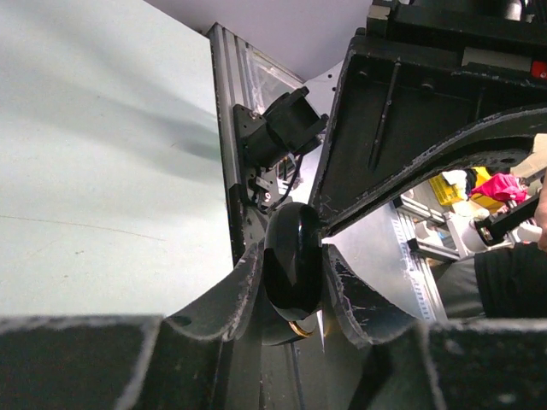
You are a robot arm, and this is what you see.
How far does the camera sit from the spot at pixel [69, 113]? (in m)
0.437m
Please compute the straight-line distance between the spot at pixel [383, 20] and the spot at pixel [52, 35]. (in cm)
46.9cm
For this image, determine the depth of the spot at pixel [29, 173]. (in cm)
37.6cm
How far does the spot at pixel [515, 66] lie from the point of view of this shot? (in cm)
14.8cm
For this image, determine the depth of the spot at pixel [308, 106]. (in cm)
51.1cm
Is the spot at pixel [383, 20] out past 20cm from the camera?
no
